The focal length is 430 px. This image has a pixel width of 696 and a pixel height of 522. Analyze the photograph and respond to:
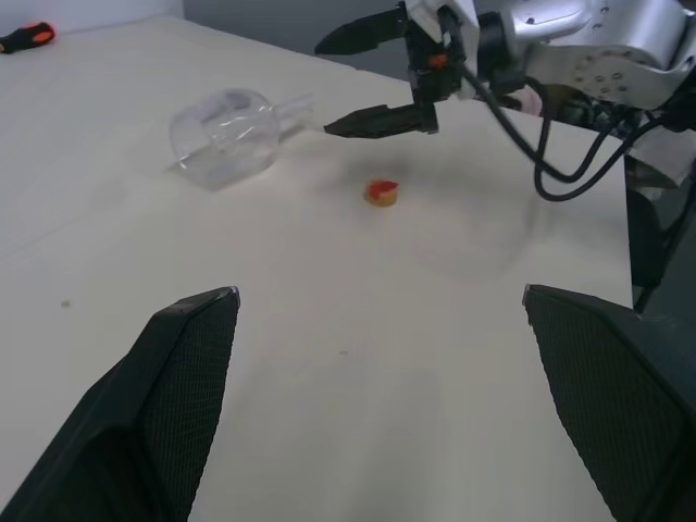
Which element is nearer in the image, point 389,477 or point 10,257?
point 389,477

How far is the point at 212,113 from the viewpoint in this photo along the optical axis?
34.8cm

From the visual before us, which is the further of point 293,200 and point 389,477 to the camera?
point 293,200

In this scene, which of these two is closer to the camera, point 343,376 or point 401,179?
point 343,376

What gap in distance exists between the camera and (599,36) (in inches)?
11.25

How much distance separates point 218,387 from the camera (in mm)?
87

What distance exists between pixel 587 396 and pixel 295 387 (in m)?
0.17

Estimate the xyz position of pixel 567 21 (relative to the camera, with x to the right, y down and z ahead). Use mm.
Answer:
(148, -164, 284)

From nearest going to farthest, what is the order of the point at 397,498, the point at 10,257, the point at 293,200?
the point at 397,498, the point at 10,257, the point at 293,200

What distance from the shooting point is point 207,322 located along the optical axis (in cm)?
8.3

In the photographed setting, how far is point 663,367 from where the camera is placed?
0.200 ft

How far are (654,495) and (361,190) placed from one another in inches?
13.16

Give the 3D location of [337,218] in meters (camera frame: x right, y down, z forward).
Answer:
(-0.008, -0.037, 0.347)

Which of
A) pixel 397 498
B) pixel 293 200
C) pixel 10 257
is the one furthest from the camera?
pixel 293 200

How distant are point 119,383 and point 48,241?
0.927 feet

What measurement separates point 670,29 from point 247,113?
31.1 centimetres

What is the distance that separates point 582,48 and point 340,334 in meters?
0.25

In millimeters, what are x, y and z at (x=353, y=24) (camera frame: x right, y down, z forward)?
(5, -190, 337)

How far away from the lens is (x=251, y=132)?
371 mm

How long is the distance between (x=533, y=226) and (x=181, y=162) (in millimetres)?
304

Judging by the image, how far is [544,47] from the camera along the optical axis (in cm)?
29.5

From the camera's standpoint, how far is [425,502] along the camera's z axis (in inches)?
7.39

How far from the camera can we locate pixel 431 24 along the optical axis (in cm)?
28.2
